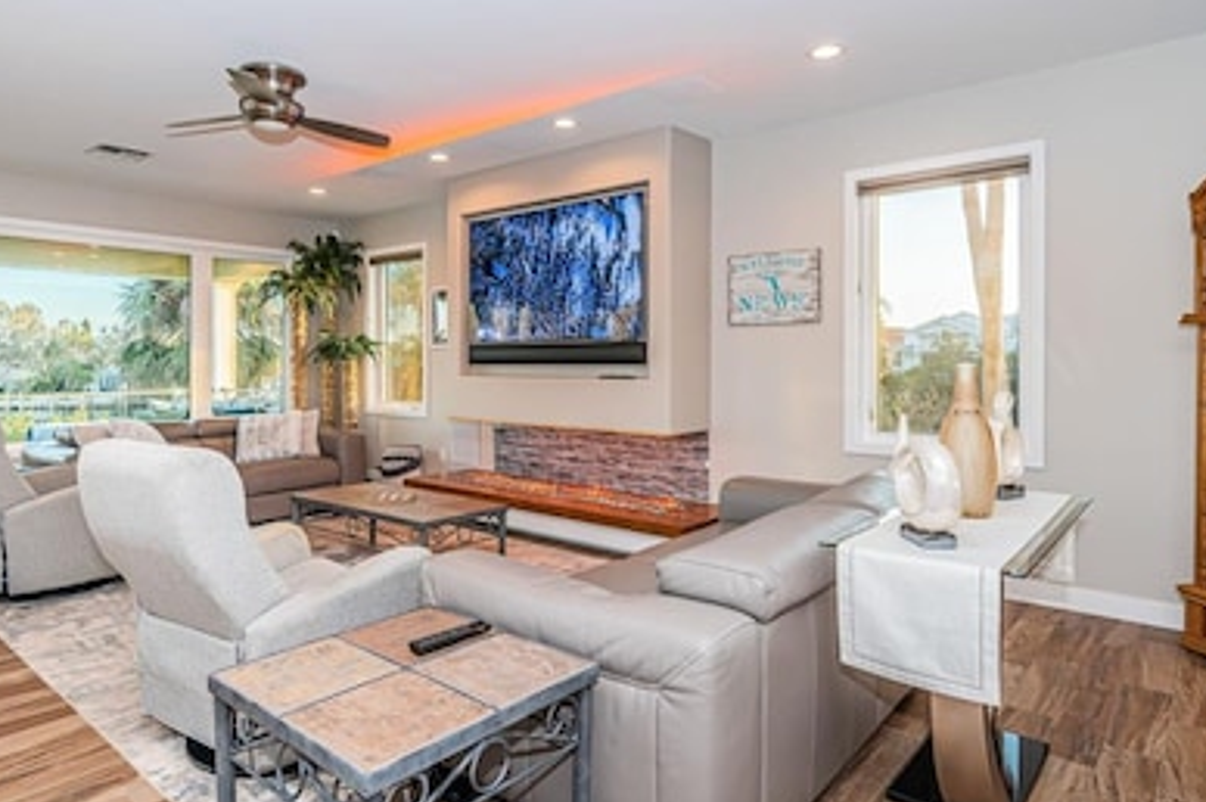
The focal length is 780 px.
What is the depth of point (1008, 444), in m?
2.75
